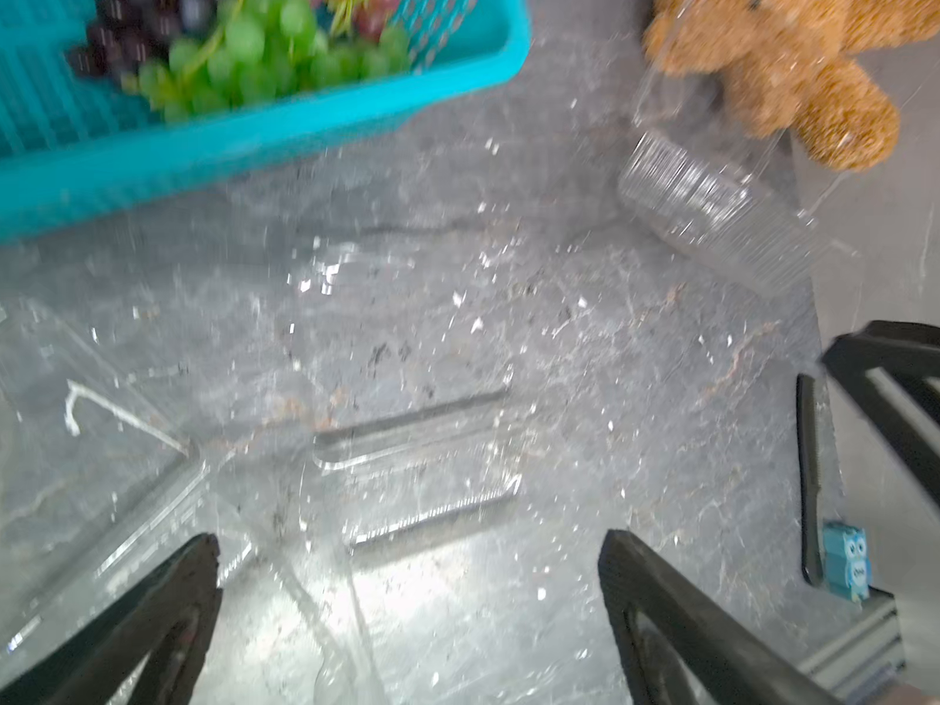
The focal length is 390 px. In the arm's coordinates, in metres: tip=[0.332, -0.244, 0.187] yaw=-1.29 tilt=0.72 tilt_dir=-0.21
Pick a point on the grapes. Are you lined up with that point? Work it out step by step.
Grapes: at (245, 54)
Going straight down, the gripper lands at: (310, 462)
Offset right in the image ≈ -0.049 m
Offset up in the image ≈ 0.202 m
Image right, in the arm's axes = (cos(yaw), sin(yaw)) = (cos(-1.29), sin(-1.29)) = (0.277, -0.961)
Image up, in the arm's axes = (-sin(yaw), cos(yaw)) = (0.961, 0.277)
Move = offset right · image right + offset up · image up = -0.049 · (0.277, -0.961) + 0.202 · (0.961, 0.277) = (0.181, 0.103) m
New position = tip + move = (0.332, -0.244) + (0.181, 0.103) = (0.513, -0.141) m
Length of the move = √(0.181² + 0.103²) = 0.208 m
Lined up (within 0.02 m)? 0.208 ≥ 0.02, so no
